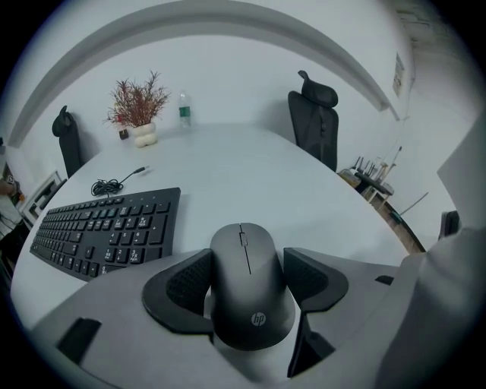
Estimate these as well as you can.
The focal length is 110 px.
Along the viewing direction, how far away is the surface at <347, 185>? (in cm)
Depth: 22.8 centimetres.

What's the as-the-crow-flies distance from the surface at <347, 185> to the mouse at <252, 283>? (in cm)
That's roughly 30.3 centimetres.

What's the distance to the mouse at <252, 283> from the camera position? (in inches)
2.7 inches, roughly.

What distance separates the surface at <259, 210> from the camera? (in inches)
Estimated at 6.2 inches.

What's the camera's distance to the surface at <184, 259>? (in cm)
Looks like 6.1 centimetres.

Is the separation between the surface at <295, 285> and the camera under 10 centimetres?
Yes

